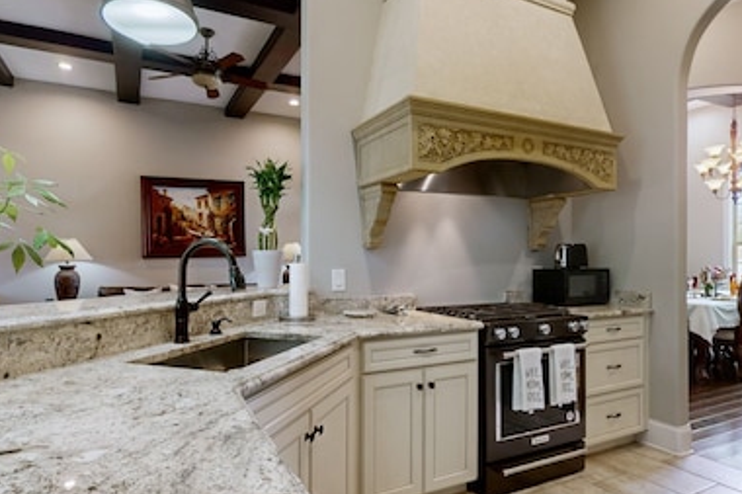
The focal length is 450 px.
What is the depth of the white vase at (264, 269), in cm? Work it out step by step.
Opposite edges: (266, 249), (266, 289)
Actual span ~ 22.7 cm
Span in the image = 289 - 249 = 40 px
Depth = focal length * actual span / span in the image = 450 * 22.7 / 40 = 255.4 cm
